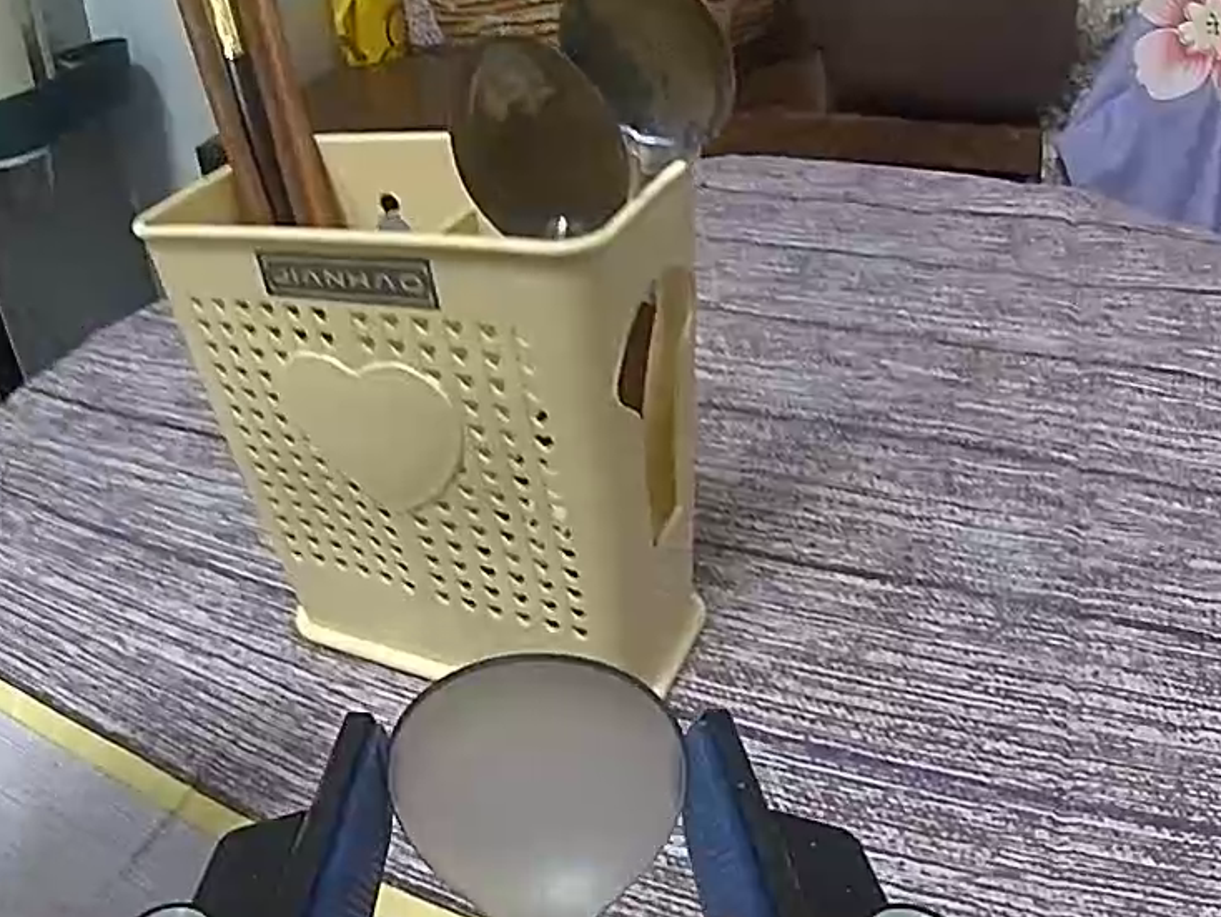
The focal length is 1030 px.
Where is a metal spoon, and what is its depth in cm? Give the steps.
Pixel: (538, 147)
Endpoints: (459, 171), (608, 108)
Span in pixels = sqrt((608 - 459)^2 + (171 - 108)^2) = 162 px
Physical span: about 3.5 cm
Distance = focal length * physical span / span in pixels = 1030 * 3.5 / 162 = 22.3 cm
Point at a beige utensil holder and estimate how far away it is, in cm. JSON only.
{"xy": [454, 418], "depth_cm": 24.6}
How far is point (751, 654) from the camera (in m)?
0.311
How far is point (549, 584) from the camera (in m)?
0.274
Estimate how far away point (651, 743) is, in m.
0.120
